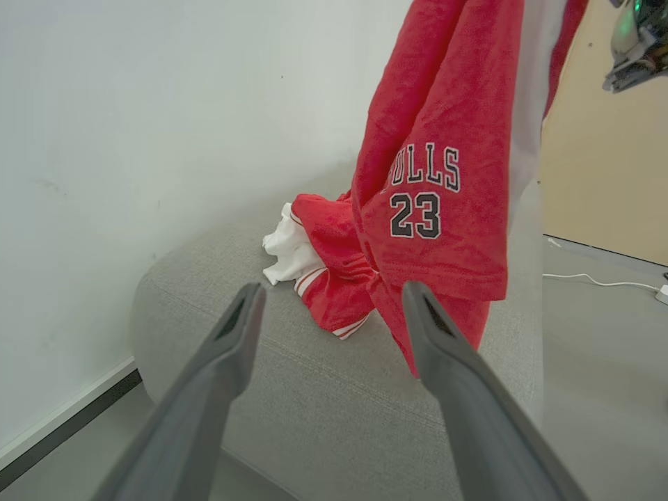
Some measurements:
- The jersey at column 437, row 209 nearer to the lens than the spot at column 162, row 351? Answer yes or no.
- Yes
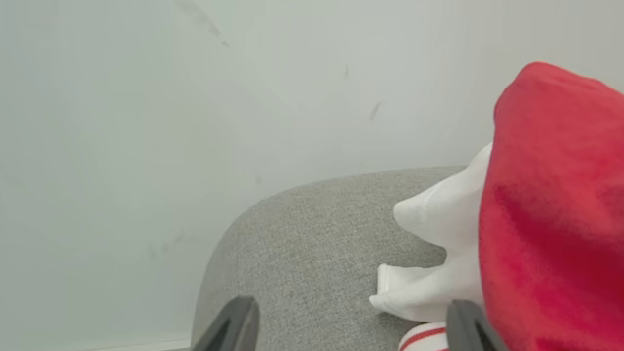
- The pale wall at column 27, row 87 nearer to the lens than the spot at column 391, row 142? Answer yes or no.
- Yes
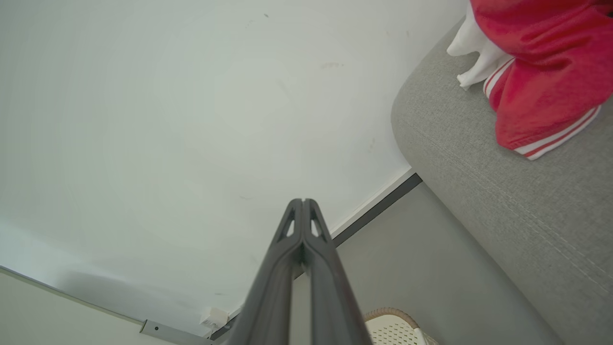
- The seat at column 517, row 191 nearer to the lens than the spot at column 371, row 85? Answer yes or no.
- Yes
